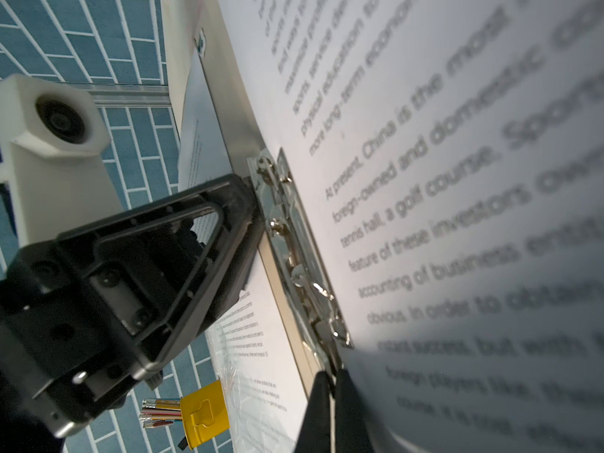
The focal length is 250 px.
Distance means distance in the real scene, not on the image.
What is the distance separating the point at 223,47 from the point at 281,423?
0.193m

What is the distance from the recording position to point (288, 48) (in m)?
0.069

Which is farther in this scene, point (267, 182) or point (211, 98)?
point (211, 98)

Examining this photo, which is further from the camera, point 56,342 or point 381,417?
point 56,342

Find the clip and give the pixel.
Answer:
(295, 251)

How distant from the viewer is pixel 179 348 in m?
0.127

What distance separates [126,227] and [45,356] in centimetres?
5.0

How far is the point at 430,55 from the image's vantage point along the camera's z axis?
0.038 metres

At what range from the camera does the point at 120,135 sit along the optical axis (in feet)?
2.020

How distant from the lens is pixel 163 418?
485 millimetres

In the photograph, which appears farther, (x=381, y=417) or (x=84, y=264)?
(x=84, y=264)

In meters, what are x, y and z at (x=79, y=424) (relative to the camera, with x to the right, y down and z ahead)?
(-0.089, 0.075, 0.110)

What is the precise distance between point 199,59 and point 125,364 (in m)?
0.152

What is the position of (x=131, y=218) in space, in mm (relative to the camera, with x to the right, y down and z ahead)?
(-71, -3, 117)

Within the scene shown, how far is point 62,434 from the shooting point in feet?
0.362

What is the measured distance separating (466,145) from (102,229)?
0.132 m

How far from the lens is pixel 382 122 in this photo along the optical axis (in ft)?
0.150

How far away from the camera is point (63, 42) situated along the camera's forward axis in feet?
1.545
